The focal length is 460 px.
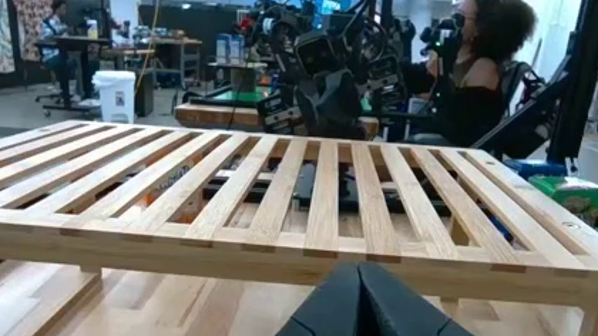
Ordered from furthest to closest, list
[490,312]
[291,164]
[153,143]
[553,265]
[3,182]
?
[490,312], [153,143], [291,164], [3,182], [553,265]

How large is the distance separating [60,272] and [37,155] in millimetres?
234

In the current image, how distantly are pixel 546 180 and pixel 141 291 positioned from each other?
0.476m

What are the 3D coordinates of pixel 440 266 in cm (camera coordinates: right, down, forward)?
(6.0, 4.2, 19.1)

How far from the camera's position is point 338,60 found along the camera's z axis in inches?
23.35

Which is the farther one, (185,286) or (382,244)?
(185,286)

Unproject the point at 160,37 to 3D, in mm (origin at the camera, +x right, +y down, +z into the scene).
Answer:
(-1350, -1263, 4665)

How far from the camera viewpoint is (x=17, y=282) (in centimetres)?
47.7

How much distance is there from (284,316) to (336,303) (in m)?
0.379

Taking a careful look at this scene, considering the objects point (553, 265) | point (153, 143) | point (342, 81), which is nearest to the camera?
point (553, 265)

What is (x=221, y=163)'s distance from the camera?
0.322m

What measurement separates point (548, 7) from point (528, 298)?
5.044m

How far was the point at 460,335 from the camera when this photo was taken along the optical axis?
6.7cm

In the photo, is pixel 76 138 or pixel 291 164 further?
pixel 76 138

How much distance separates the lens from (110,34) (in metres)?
4.664

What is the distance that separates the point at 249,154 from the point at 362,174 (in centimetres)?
8.8

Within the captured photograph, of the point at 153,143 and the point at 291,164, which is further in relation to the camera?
the point at 153,143

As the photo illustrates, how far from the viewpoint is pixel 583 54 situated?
2.156ft

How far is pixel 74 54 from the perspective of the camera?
15.201 ft

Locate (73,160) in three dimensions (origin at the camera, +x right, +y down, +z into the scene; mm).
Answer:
(-155, -5, 324)

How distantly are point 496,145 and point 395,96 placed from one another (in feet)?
0.747

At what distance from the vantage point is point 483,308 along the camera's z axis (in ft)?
1.527

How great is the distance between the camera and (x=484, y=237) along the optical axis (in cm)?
21.0
